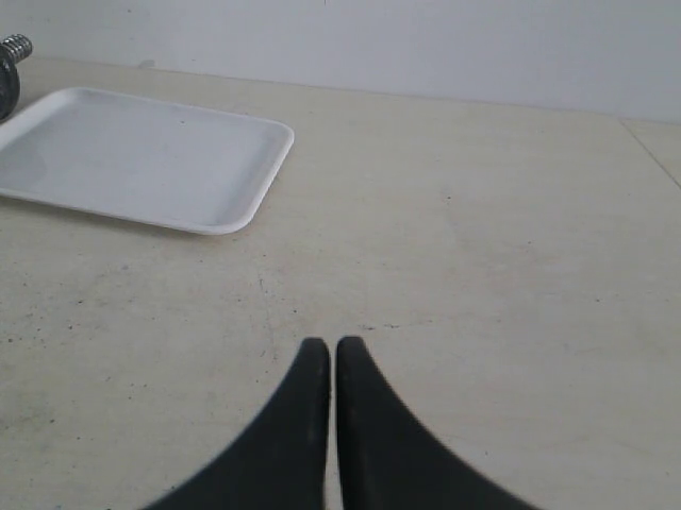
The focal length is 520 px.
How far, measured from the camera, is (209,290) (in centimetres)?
35.4

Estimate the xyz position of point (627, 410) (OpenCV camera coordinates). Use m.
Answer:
(0.171, 0.106, 0.314)

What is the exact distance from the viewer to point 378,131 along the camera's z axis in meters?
0.579

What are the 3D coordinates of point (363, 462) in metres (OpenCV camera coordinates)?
(0.003, 0.031, 0.070)

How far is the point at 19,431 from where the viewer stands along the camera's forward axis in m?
0.261

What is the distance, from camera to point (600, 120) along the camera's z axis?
67.4 cm

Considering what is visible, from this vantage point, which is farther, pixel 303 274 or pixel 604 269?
pixel 604 269

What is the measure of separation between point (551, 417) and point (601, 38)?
478mm

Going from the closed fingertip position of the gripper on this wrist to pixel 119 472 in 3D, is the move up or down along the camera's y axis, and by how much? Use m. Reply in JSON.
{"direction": "down", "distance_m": 0.082}

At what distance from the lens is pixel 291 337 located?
330 mm

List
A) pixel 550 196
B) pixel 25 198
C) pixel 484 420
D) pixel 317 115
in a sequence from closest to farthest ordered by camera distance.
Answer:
pixel 484 420 < pixel 25 198 < pixel 550 196 < pixel 317 115

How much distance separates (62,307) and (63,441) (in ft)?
0.312

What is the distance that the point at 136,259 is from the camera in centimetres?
37.0

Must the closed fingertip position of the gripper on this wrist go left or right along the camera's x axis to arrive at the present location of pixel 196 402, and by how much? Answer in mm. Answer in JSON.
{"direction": "left", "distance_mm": 77}

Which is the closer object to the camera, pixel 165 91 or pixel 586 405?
pixel 586 405

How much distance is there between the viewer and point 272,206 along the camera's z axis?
1.447 ft

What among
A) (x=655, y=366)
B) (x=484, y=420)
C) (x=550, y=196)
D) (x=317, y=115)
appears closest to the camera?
(x=484, y=420)

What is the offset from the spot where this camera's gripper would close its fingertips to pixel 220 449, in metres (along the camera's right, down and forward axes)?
(-0.059, 0.078, 0.146)

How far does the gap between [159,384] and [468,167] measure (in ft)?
1.207

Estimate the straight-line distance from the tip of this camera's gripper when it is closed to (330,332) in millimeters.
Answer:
219

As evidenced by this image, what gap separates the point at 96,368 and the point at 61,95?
368 millimetres

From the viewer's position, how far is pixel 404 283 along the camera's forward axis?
38.2 centimetres

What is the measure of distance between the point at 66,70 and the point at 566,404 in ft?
2.014

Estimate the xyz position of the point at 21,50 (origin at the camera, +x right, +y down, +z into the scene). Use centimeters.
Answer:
(-30.8, -17.7, 51.4)

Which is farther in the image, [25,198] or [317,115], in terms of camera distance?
[317,115]

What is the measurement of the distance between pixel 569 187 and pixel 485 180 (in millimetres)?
85

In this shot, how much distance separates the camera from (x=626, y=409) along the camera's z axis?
31.5 centimetres
